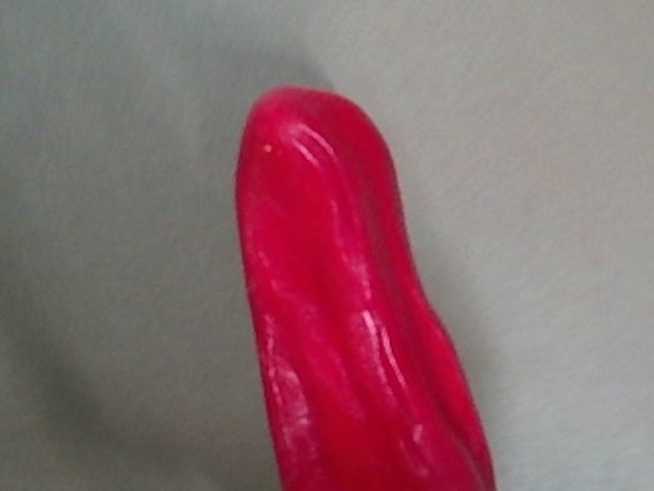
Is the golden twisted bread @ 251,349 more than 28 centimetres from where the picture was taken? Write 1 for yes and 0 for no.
I can't answer that: there isn't a golden twisted bread in the photo.
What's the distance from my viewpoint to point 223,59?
16.2 centimetres
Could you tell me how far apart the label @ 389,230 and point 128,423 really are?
I can't tell, because I don't see any label.
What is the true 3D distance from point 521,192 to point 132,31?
8.4 centimetres
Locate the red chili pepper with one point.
376,437
